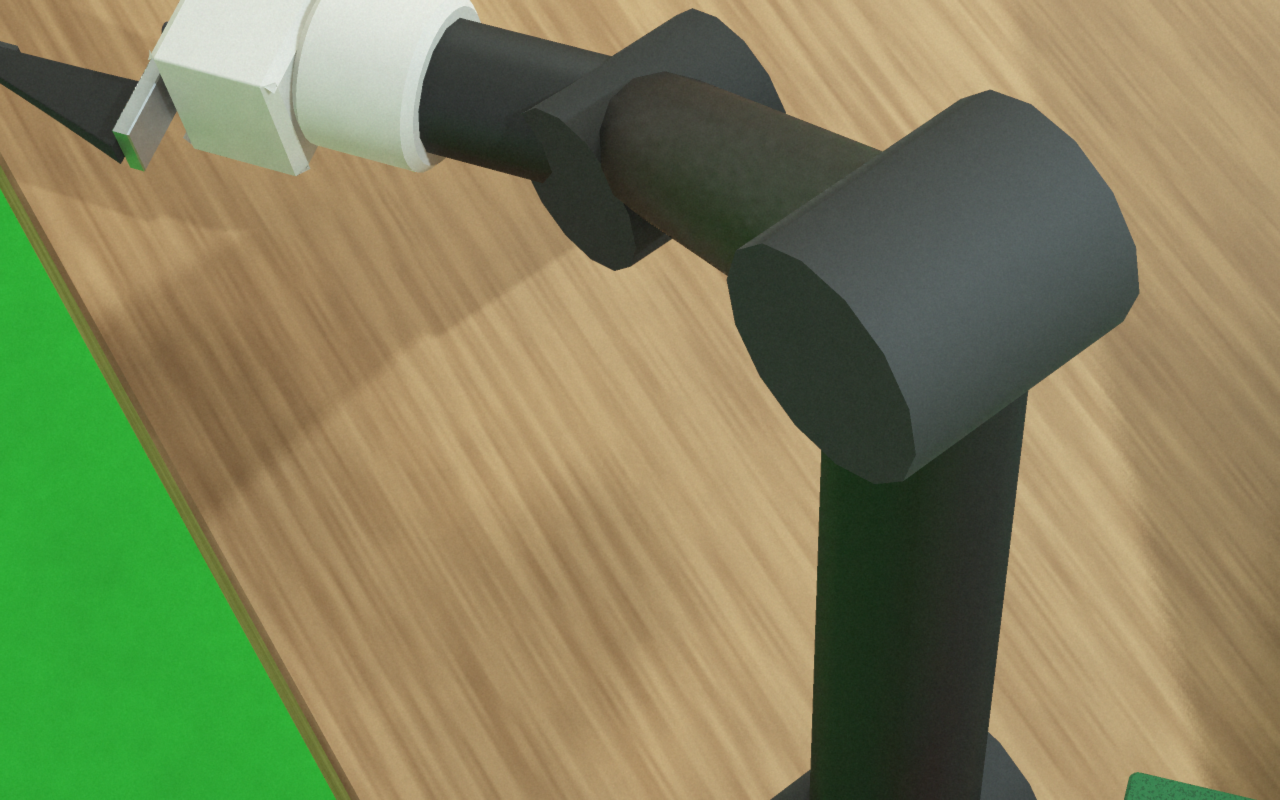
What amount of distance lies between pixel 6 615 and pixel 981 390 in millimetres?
1438

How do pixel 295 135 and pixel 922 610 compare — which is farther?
pixel 295 135

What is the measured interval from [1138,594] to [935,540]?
0.339 m

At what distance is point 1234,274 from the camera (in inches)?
44.15

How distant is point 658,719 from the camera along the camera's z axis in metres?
1.025

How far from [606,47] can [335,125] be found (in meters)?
0.176

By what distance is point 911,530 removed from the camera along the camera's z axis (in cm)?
72.0

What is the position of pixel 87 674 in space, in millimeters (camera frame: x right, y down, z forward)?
(-332, 165, 1997)

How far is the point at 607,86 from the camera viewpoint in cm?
100.3

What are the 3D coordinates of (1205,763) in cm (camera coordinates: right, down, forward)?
(17.2, 11.1, 101.1)

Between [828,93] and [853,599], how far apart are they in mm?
449

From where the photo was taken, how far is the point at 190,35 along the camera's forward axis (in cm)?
103.9

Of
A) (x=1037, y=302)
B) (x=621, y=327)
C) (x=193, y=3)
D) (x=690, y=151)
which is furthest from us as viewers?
(x=621, y=327)

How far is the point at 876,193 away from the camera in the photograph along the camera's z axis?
0.667 meters

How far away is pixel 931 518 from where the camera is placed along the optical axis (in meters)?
0.716

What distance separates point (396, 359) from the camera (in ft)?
3.636

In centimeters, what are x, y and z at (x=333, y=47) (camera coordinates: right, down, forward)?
(-9.5, -10.9, 102.9)

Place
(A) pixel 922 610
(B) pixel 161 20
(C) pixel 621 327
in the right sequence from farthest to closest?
(B) pixel 161 20 → (C) pixel 621 327 → (A) pixel 922 610

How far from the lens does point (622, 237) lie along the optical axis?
1.007 m

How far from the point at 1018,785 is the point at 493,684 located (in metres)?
0.223

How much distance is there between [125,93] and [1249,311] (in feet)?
1.240

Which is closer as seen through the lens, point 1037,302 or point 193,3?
point 1037,302
